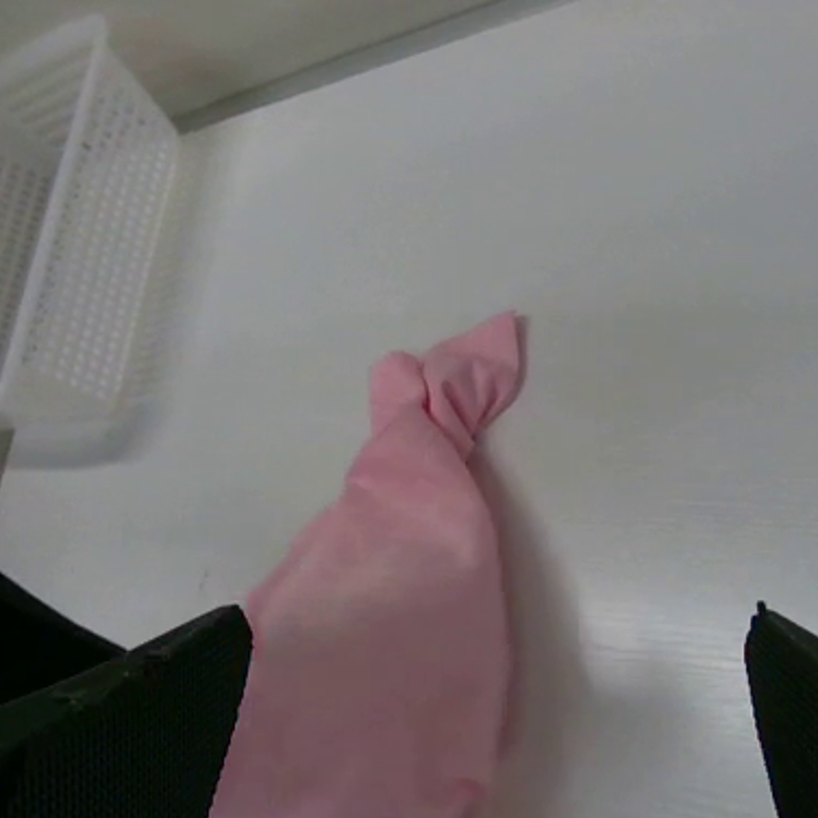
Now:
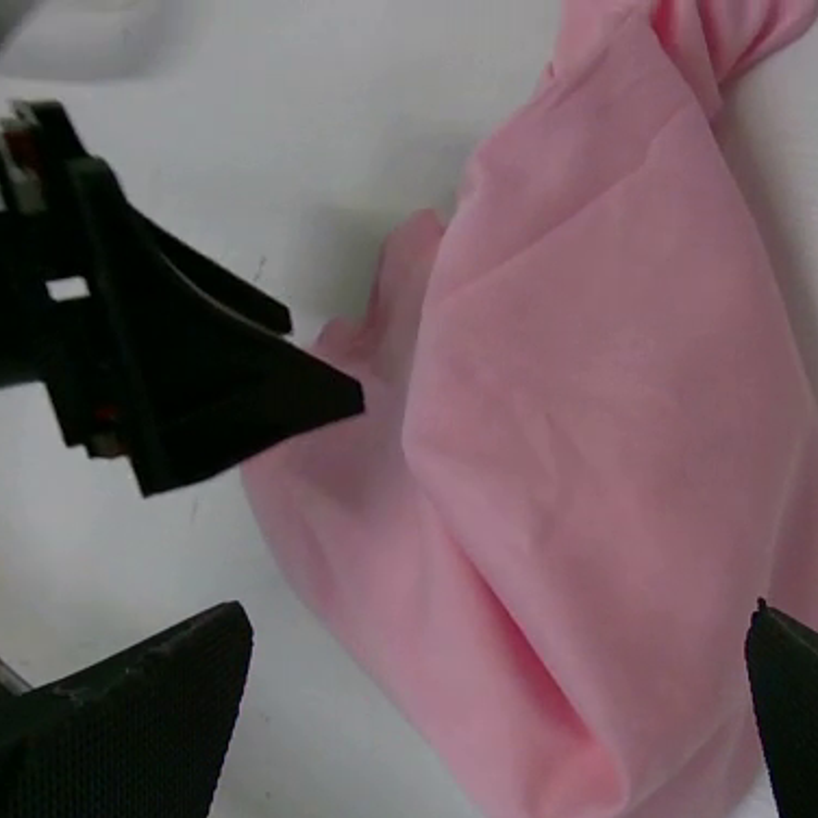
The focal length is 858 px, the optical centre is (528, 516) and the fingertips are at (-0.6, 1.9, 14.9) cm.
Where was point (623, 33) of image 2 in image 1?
[404, 411]
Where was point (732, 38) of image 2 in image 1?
[471, 409]
